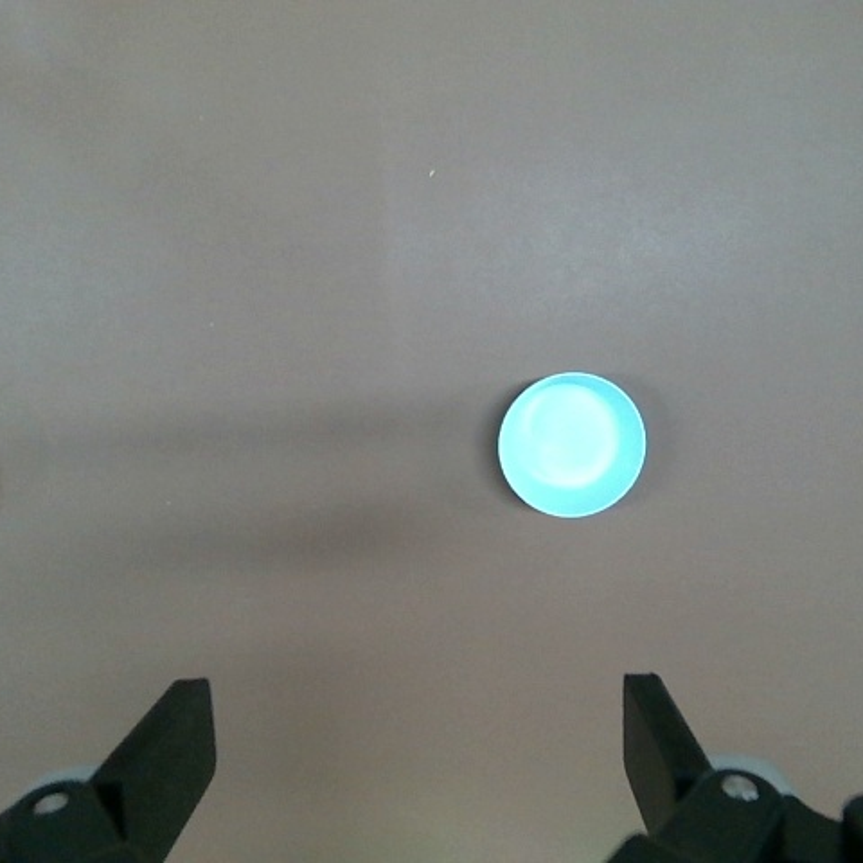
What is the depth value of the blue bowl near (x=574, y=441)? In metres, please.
I'd say 0.605m.
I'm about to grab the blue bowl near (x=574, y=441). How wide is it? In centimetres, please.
Something like 12.5cm.
